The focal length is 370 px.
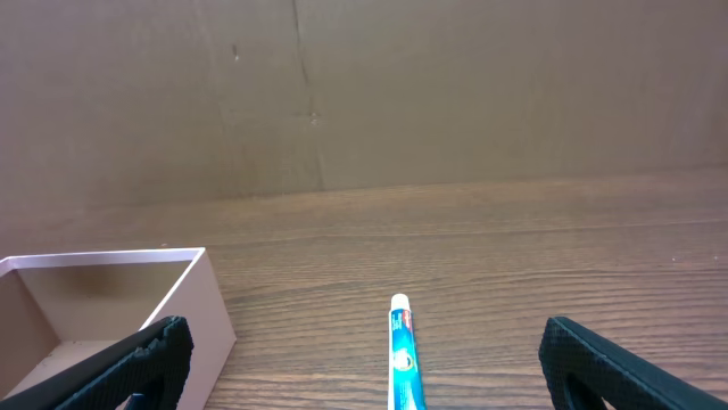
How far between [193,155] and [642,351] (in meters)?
0.639

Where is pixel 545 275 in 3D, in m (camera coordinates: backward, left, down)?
(-0.392, -0.197, 0.076)

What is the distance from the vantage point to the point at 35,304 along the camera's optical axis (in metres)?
0.343

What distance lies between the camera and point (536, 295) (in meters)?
0.366

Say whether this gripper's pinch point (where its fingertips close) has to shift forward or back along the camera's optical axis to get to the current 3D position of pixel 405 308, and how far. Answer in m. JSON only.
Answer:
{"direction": "forward", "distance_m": 0.242}

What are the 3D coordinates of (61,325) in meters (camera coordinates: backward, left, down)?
(-0.358, 0.293, 0.119)

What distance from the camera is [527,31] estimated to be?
1.702 ft

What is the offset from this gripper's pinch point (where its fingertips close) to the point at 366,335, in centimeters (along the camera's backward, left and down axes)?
(-24.7, -0.6, 8.7)

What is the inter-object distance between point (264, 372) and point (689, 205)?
0.570 metres

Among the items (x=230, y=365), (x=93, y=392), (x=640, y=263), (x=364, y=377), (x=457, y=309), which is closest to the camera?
(x=93, y=392)

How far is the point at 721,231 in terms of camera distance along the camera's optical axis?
0.431 meters

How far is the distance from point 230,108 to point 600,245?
551 mm

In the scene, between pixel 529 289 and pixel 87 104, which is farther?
pixel 87 104

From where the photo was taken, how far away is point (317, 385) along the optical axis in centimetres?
29.7

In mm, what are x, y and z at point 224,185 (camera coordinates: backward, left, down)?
(-645, 238, -32)

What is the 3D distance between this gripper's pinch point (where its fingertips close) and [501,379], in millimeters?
243

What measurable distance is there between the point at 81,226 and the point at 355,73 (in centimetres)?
51.9

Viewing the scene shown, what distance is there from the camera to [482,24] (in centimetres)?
51.8

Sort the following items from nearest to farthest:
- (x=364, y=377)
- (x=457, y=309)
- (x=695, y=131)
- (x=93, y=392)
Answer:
(x=93, y=392) < (x=364, y=377) < (x=457, y=309) < (x=695, y=131)

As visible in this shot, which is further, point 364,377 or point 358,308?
point 358,308

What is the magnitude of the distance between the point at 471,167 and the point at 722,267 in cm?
32.7

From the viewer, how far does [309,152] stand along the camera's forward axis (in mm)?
614

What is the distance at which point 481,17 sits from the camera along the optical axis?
51.4 centimetres

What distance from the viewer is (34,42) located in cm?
55.2

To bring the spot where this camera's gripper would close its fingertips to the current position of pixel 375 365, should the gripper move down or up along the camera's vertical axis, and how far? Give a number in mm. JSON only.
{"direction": "down", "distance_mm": 101}

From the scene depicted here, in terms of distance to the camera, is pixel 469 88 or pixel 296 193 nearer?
pixel 469 88

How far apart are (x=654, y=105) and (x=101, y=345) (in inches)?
30.84
